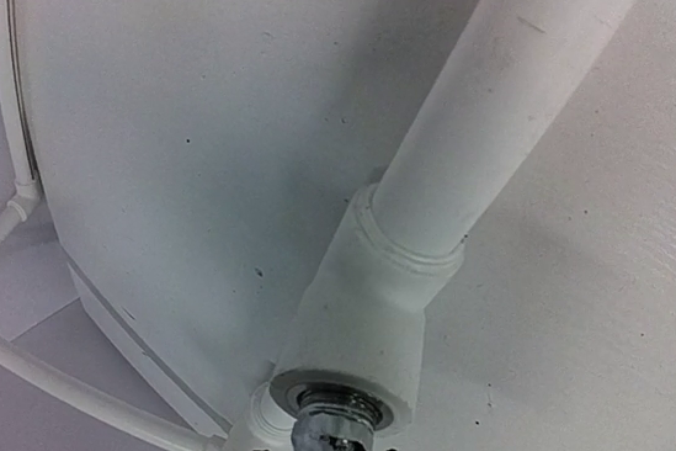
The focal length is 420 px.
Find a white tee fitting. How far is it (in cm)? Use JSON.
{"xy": [356, 333], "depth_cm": 9.4}
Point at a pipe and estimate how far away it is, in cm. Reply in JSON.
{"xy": [544, 19], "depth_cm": 5.7}
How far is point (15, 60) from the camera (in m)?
0.301
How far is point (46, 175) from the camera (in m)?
0.391
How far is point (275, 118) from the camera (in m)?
0.145
